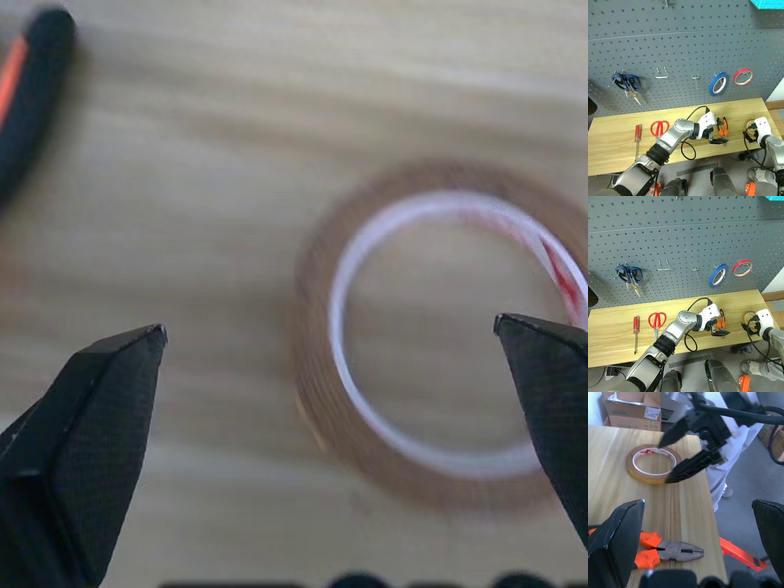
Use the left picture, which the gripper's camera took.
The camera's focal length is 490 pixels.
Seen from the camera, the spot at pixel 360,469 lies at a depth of 13.6 cm.
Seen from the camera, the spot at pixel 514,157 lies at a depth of 17.1 cm.
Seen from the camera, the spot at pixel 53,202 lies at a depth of 15.2 cm.
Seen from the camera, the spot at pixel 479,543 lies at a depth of 13.2 cm.
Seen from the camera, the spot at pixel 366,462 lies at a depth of 13.7 cm.
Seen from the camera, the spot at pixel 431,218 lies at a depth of 16.3 cm.
